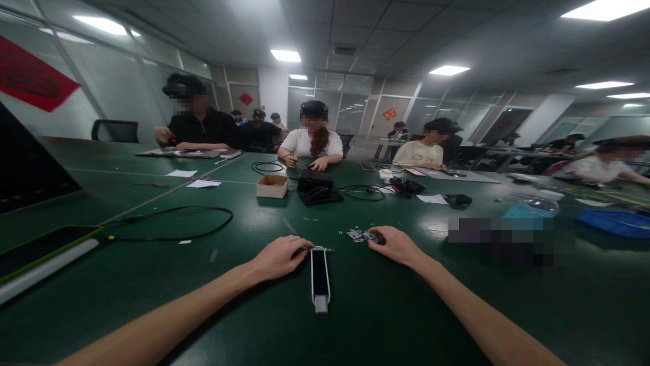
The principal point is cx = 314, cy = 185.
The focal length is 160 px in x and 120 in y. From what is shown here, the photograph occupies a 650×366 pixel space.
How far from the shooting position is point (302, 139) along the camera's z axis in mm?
1177

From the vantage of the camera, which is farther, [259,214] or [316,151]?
[316,151]

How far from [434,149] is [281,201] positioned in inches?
58.99

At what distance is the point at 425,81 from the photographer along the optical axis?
4663mm

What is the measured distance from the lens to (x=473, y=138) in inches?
242.69

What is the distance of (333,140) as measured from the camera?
1.15 meters

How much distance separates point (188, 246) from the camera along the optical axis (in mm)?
349

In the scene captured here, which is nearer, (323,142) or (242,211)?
(242,211)

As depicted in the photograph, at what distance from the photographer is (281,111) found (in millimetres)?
4704

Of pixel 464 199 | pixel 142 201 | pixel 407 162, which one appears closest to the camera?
pixel 142 201

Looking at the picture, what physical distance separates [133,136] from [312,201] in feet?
7.37

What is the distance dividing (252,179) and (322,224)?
0.48m

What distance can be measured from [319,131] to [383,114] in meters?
5.35

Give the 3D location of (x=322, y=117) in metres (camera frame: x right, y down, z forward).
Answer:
(0.053, -0.613, 1.089)

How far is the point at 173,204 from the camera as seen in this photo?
1.604 feet

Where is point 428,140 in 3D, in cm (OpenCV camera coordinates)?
(89.0, -46.9, 126.2)

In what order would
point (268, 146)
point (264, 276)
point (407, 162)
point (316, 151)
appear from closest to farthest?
point (264, 276) → point (316, 151) → point (407, 162) → point (268, 146)

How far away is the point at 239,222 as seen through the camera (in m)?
0.45

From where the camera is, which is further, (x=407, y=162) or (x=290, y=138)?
(x=407, y=162)

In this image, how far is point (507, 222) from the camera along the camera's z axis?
14.86 inches

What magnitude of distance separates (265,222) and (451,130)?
159.4 cm

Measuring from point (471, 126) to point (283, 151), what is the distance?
922.8 centimetres

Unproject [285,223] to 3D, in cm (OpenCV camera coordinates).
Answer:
(-8.3, 14.3, 46.1)
